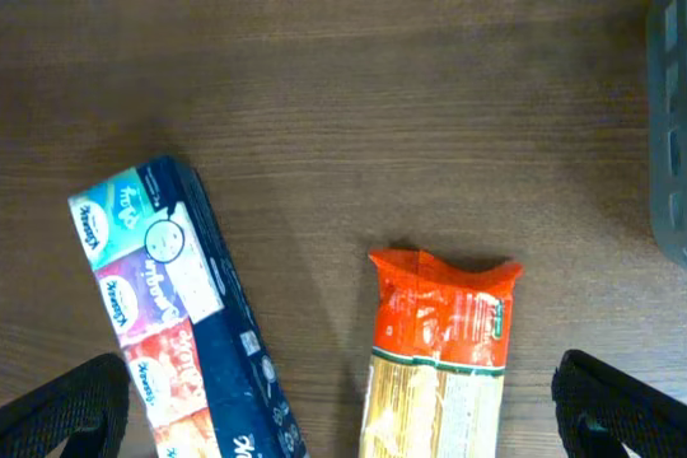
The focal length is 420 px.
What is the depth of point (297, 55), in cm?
31.8
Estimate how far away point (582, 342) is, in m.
0.267
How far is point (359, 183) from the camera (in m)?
0.301
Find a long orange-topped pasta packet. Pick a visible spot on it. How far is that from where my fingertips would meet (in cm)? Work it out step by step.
Where the fingertips would meet: pixel (349, 375), depth ≈ 9.5 cm
Long orange-topped pasta packet: pixel (447, 305), depth ≈ 24.9 cm
Ahead = object depth - fingertip depth = 24.9 - 9.5 = 15.4 cm
Right of the fingertips ≈ 5.8 cm
Down from the fingertips ≈ 1.2 cm
Distance = sqrt(ahead^2 + right^2 + down^2) = sqrt(15.4^2 + 5.8^2 + 1.2^2) = 16.5 cm
